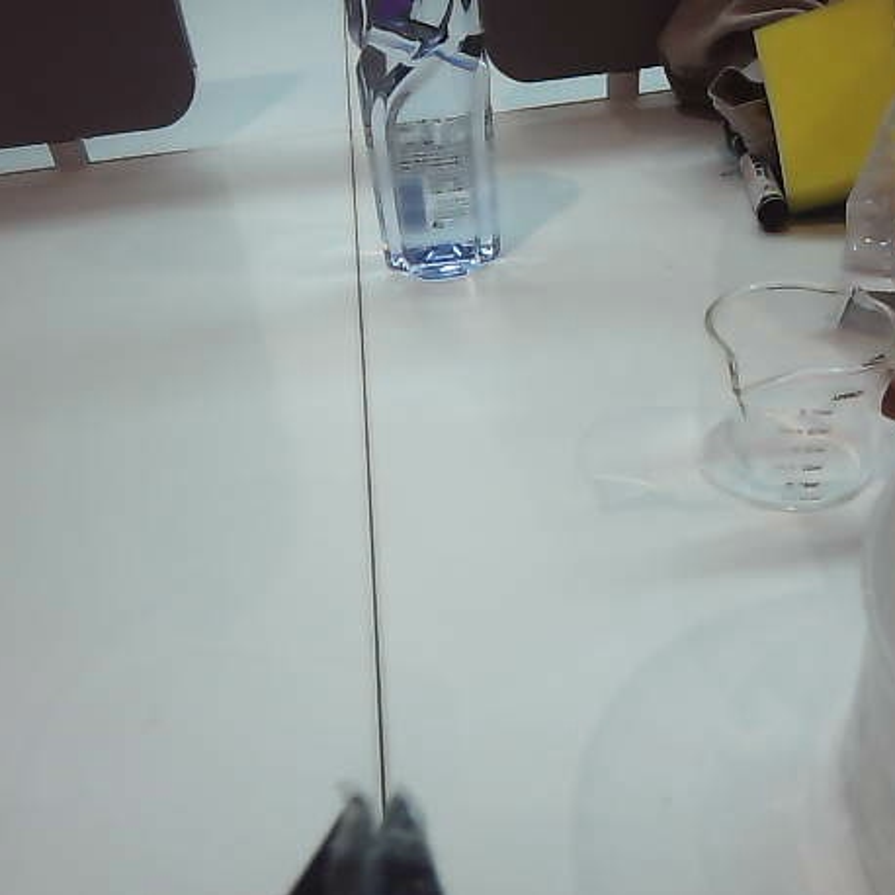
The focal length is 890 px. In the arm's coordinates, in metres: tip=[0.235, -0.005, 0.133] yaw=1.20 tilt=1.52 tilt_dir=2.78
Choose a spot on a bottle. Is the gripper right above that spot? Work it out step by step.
Bottle: pixel (421, 63)
Spot straight below the gripper: below the image
Offset right in the image ≈ -0.018 m
Offset up in the image ≈ 0.365 m
Image right, in the arm's axes = (cos(yaw), sin(yaw)) = (cos(1.20), sin(1.20)) = (0.362, 0.932)
Image up, in the arm's axes = (-sin(yaw), cos(yaw)) = (-0.932, 0.362)
Move = offset right * image right + offset up * image up = -0.018 * (0.362, 0.932) + 0.365 * (-0.932, 0.362) = (-0.347, 0.115) m
Goal = tip + move = (0.235, -0.005) + (-0.347, 0.115) = (-0.112, 0.110) m
Distance to move = sqrt((-0.347)^2 + 0.115^2) = 0.366 m
Lined up (within 0.02 m)? 0.366 >= 0.02, so no
